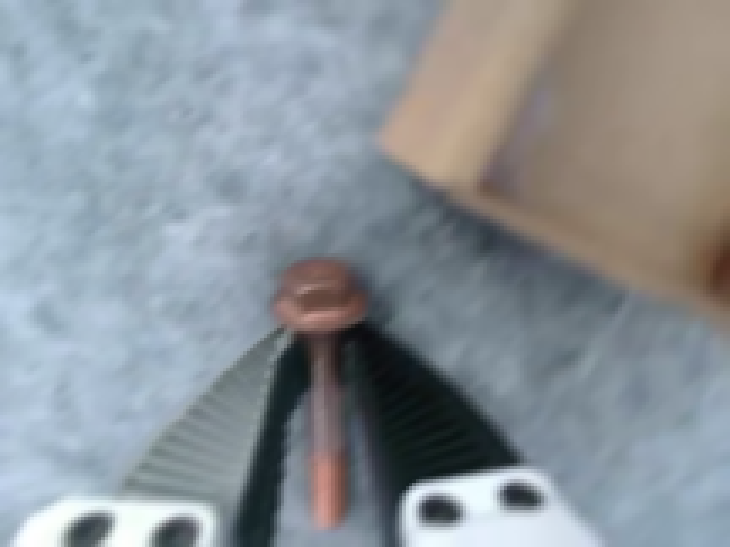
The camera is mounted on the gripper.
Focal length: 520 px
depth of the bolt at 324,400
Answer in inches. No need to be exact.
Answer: I'd say 5 inches.
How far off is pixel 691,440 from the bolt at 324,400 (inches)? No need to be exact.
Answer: It comes to 4 inches.
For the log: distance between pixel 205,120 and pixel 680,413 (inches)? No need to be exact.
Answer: About 6 inches apart.
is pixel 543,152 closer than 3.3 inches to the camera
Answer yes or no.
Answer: no
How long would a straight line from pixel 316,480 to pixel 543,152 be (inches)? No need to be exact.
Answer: Just about 4 inches.
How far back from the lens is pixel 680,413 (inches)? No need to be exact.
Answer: I'd estimate 6 inches.
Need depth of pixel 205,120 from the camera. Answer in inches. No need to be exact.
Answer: The depth is 4 inches.
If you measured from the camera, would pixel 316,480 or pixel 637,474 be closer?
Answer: Pixel 316,480 is the nearer one.
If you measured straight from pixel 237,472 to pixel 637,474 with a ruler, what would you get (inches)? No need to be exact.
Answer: Close to 5 inches.
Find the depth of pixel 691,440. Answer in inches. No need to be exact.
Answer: Around 6 inches.
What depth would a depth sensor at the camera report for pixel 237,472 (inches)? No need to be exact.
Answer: I'd estimate 3 inches.
